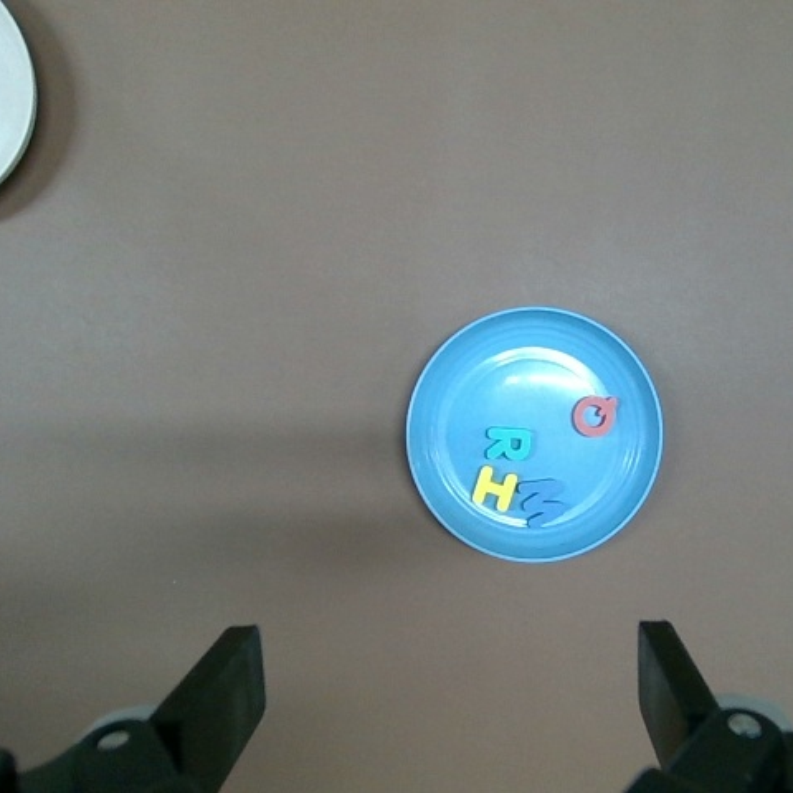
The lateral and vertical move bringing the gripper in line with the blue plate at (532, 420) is 4.5 centimeters to the right and 0.3 centimeters up.
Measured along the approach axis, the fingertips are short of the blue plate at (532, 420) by 34.7 centimeters.
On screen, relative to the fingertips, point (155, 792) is lower.
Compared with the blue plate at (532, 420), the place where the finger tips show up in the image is lower.
